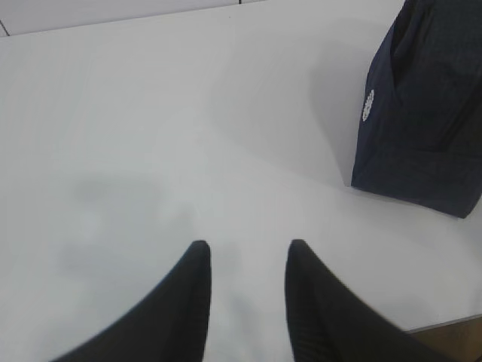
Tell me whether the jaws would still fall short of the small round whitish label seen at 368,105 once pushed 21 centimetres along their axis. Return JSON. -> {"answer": true}
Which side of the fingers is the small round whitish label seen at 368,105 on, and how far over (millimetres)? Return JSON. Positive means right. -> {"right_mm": 133}
